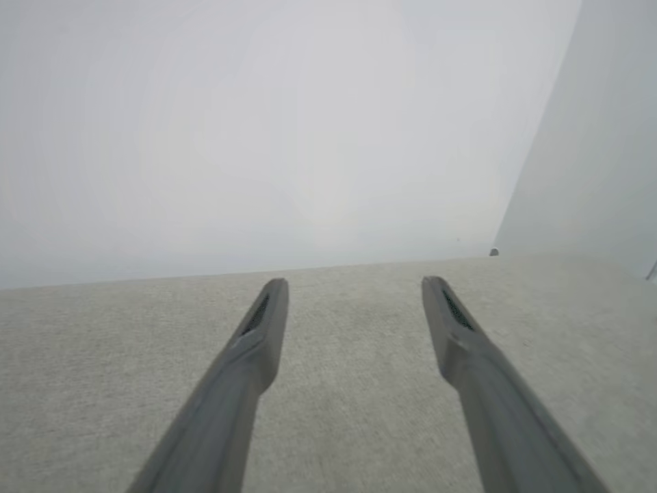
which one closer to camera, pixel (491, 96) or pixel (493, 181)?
pixel (491, 96)
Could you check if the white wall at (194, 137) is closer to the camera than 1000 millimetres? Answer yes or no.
Yes
